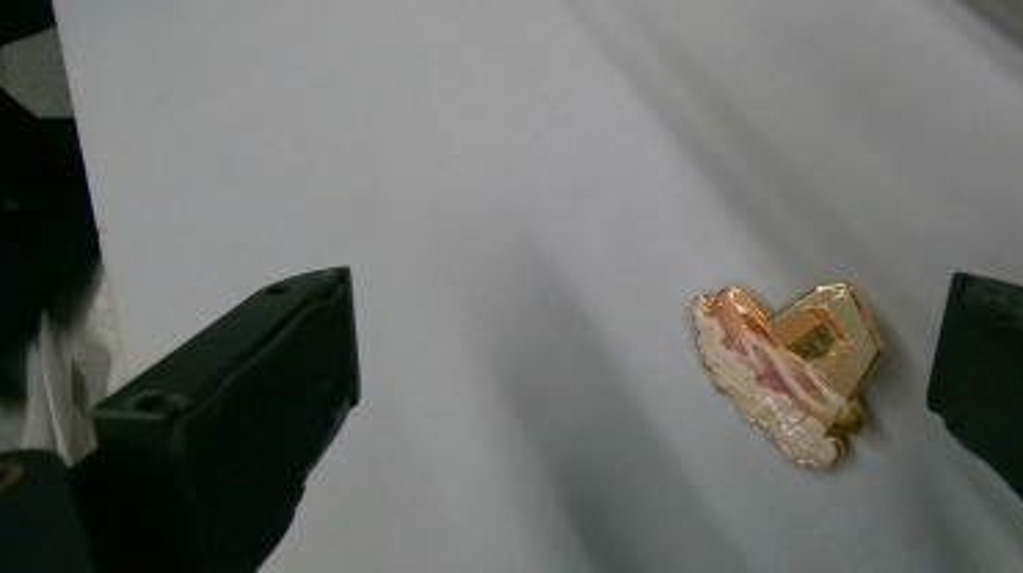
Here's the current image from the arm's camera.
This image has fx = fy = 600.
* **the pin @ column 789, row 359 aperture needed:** 28 millimetres
